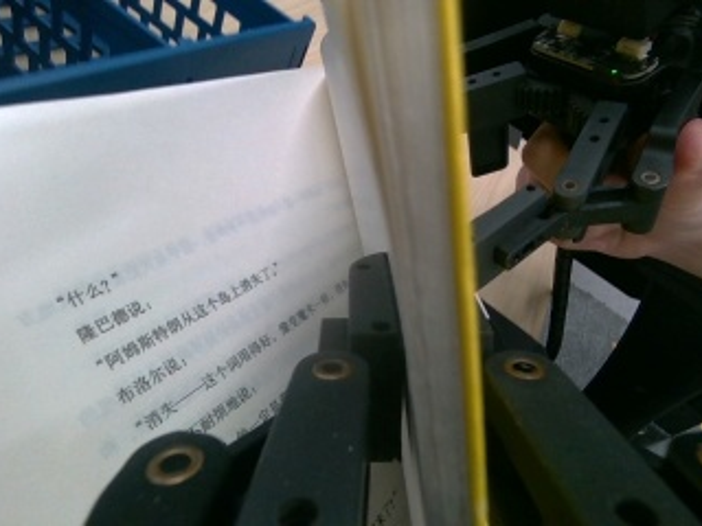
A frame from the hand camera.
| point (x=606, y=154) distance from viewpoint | 15.2 centimeters |
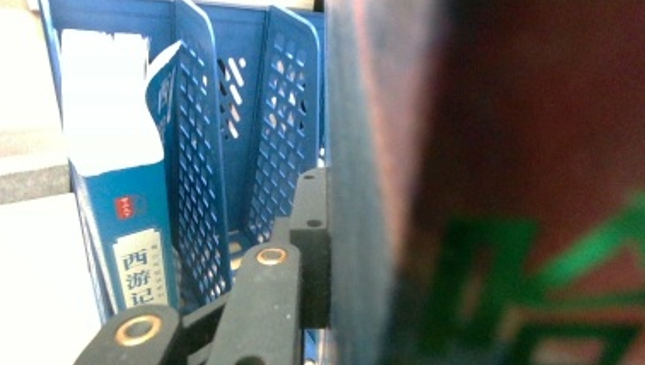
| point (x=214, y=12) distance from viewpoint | 30.3 centimeters |
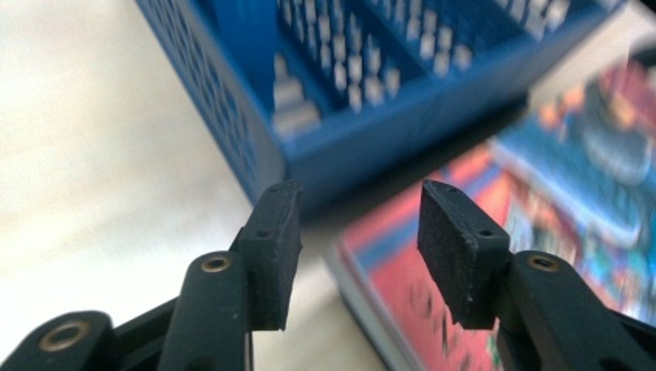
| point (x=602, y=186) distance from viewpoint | 16.7 centimeters |
